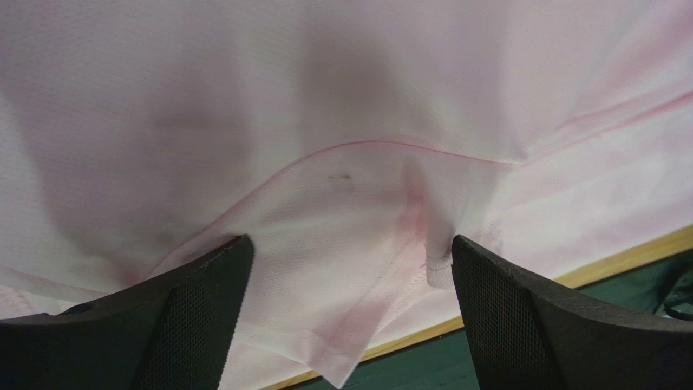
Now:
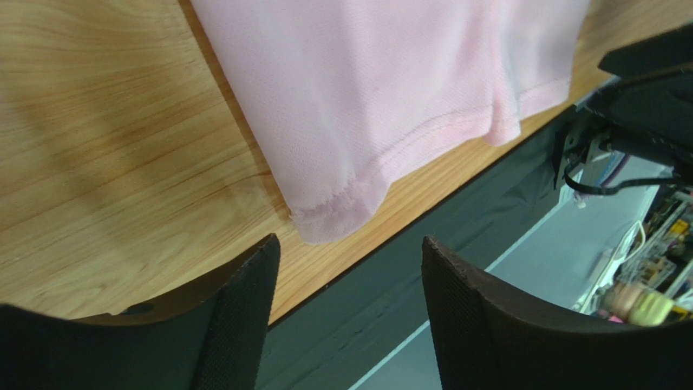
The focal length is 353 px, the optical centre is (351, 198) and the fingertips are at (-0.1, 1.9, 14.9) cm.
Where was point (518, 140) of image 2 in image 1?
[632, 264]
